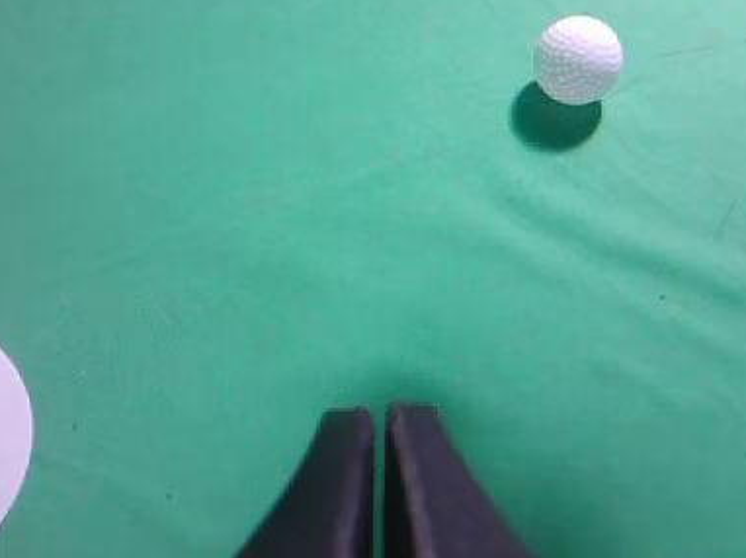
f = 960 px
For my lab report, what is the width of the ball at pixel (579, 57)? 0.039 m
